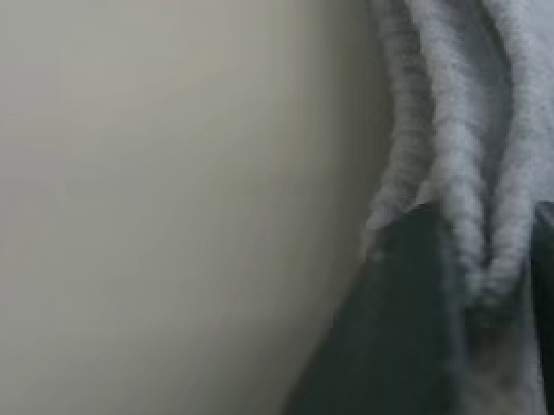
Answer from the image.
I'd like the distance from the camera to point 108,349. Use inches.
approx. 3.6 inches

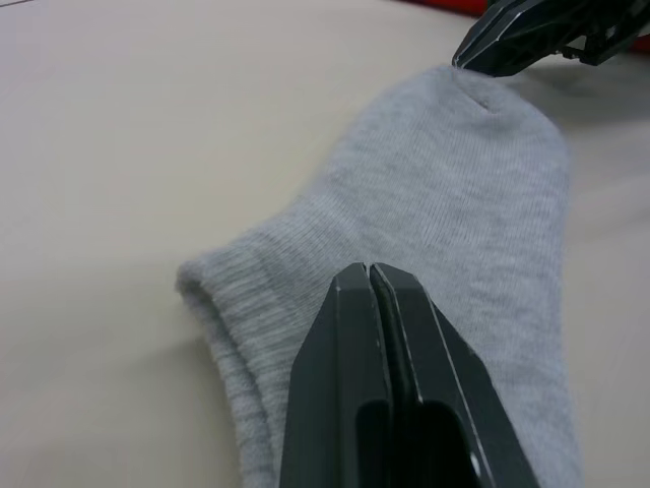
I'd like the distance from the camera to point 101,459. Use inches.
approx. 3.2 inches

